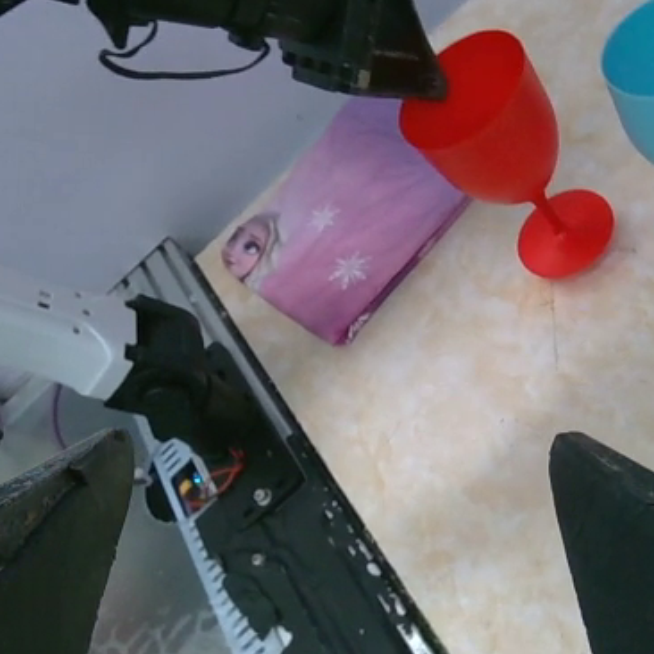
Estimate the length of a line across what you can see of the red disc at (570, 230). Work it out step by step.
Actual size ≈ 7.4 cm
Opposite edges: (530, 271), (602, 199)
Size in the image = sqrt((602 - 530)^2 + (271 - 199)^2) = 102 px
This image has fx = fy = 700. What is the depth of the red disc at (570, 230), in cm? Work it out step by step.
Depth = focal length * actual size / size in the image = 700 * 7.4 / 102 = 50.8 cm
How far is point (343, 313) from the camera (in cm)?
60.3
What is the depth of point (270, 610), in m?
0.512
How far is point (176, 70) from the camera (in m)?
0.732
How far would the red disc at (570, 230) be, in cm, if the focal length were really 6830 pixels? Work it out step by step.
Depth = focal length * actual size / size in the image = 6830 * 7.4 / 102 = 495.5 cm
